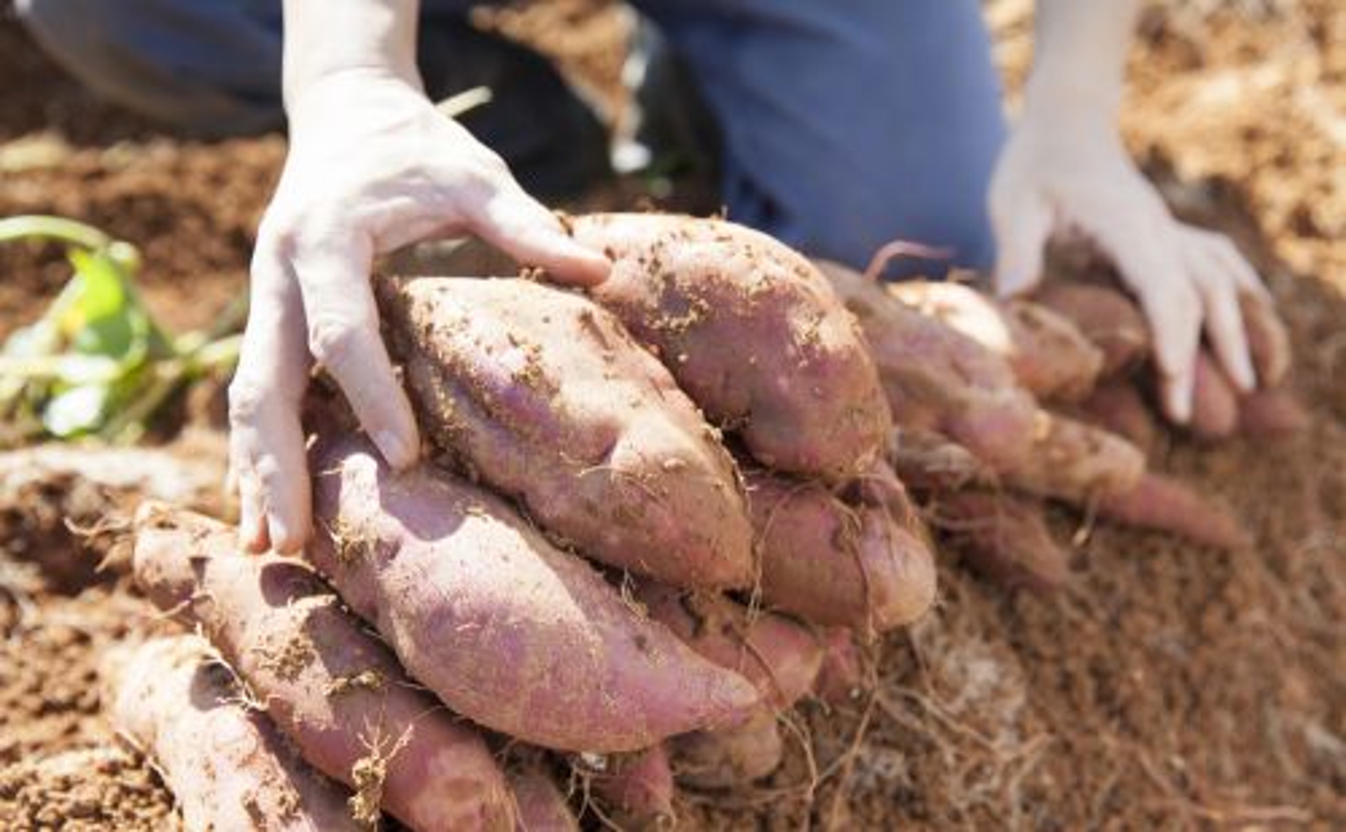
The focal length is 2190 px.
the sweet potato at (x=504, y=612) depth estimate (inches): 31.4
